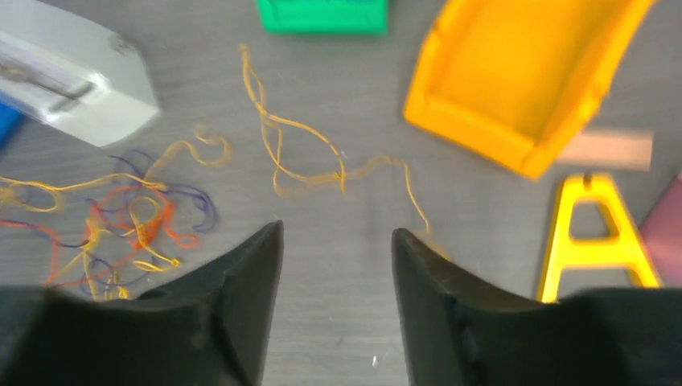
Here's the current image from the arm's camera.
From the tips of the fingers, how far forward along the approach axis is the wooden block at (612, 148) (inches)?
4.8 in
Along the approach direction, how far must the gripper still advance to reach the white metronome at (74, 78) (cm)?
20.5 cm
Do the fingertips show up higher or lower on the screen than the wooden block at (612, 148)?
lower
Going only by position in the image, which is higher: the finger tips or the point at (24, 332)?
the finger tips
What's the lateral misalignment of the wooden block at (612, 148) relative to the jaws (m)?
0.219 m to the right
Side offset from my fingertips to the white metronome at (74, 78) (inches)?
9.8 in to the left
